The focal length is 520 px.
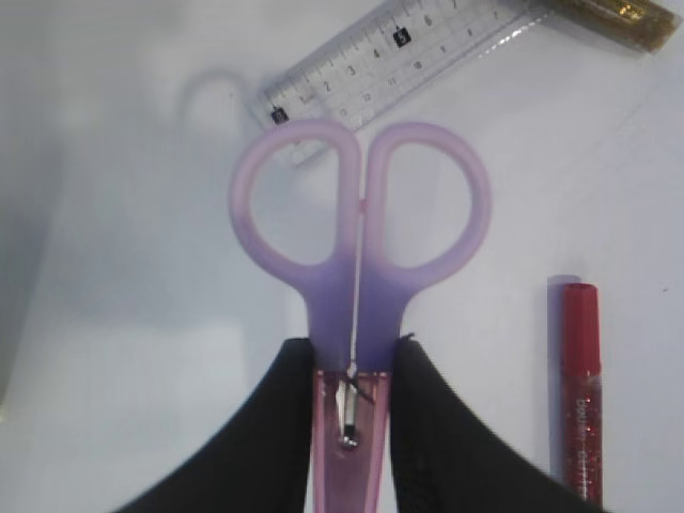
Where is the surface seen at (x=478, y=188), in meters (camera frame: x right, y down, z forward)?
(0.050, -0.019, 0.192)

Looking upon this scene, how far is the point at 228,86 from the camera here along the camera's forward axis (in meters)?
0.184

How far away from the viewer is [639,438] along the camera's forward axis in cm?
20.9

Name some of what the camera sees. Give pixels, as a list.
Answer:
- purple scissors (357,247)

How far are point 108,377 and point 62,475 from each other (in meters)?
0.044

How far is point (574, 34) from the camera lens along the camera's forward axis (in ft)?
0.607

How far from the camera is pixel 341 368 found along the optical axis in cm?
11.7

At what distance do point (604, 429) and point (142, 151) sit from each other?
8.04 inches

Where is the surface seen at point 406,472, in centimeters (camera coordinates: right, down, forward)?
(1.1, 4.1, 9.3)

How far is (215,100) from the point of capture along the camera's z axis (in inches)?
7.29

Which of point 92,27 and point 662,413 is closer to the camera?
point 92,27

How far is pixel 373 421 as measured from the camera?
0.120 metres

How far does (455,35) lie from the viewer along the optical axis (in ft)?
0.602

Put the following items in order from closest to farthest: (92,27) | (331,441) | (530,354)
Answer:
(331,441)
(92,27)
(530,354)

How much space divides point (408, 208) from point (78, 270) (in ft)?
0.402

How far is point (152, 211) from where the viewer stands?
190 mm

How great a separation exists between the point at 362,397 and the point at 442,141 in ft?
0.341
